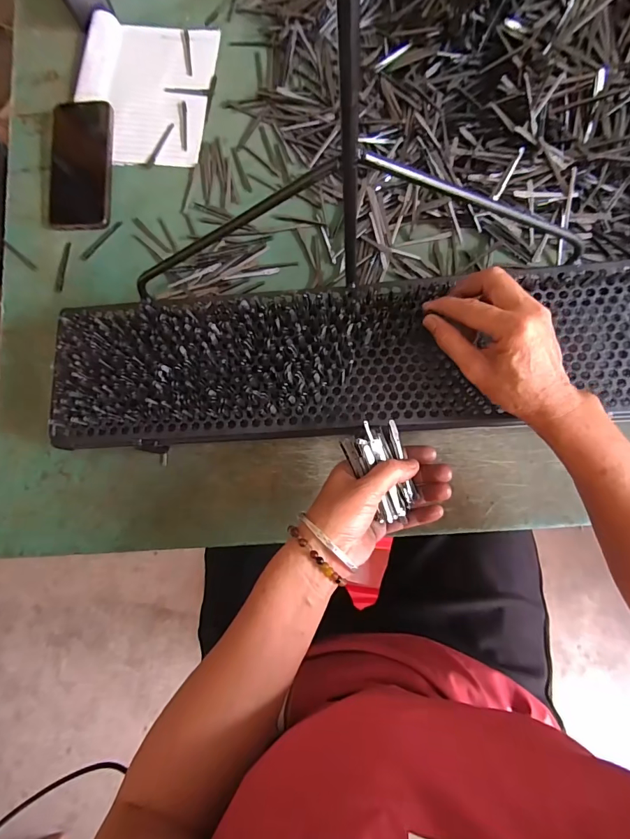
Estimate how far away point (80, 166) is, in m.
0.49
